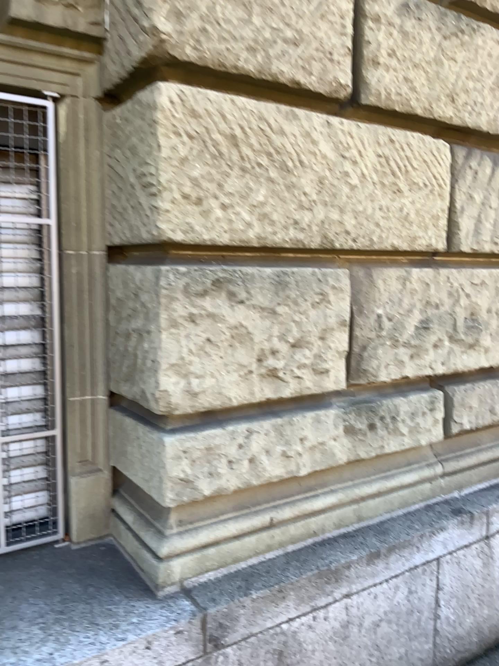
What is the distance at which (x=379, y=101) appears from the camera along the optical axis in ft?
6.69

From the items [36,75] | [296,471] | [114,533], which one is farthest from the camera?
[296,471]

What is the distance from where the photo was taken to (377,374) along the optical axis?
84.7 inches

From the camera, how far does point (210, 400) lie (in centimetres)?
174

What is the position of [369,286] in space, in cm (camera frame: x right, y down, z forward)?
(46, -15, 210)

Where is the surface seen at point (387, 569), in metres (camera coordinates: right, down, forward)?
(0.53, 0.93, 2.09)

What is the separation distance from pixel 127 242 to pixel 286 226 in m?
0.52

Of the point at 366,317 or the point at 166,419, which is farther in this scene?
the point at 366,317

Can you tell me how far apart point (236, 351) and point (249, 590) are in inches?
29.3

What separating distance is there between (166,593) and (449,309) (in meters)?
1.57

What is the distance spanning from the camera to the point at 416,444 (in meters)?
2.37

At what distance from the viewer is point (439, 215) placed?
2.28 meters

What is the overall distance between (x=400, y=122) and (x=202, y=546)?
1.72 m

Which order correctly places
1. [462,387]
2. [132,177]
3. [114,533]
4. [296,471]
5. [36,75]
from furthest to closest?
[462,387] → [296,471] → [114,533] → [36,75] → [132,177]

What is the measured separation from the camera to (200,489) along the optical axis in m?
1.73

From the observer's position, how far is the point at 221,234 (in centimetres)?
169

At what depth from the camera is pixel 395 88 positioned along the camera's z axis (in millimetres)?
2059

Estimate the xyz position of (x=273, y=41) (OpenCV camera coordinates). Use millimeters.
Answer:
(76, -883, 1717)

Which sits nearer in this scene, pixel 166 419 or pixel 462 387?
pixel 166 419

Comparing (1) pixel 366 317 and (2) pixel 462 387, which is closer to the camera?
(1) pixel 366 317

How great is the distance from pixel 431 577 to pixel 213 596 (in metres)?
1.08

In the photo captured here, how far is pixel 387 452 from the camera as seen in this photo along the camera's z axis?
227 cm

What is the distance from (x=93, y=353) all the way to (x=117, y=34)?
1005 millimetres
